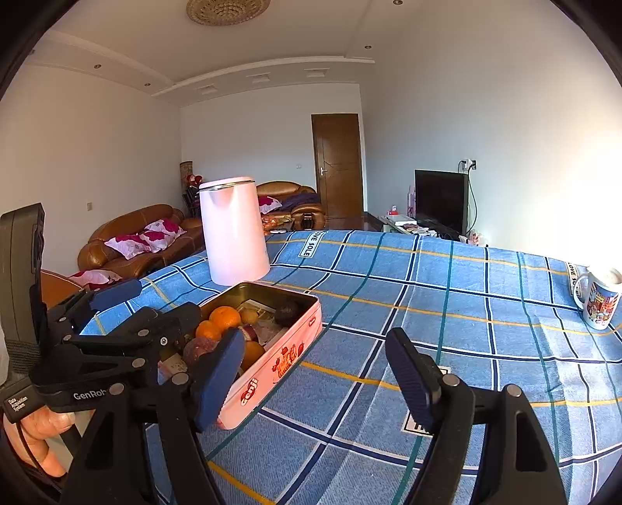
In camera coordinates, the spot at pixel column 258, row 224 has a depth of 0.5 m.
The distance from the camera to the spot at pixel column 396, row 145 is 2.7 m.
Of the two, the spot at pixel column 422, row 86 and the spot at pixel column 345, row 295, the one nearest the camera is the spot at pixel column 345, row 295.
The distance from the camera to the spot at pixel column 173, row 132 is 3.4 m.
